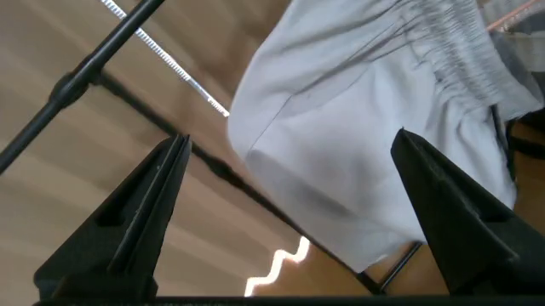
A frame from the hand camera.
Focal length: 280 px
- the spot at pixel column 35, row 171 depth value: 60.4 cm
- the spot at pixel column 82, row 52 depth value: 56.0 cm
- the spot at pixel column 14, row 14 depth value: 49.2 cm
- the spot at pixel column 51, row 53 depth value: 53.8 cm
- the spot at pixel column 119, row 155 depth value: 67.3 cm
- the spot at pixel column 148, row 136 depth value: 68.7 cm
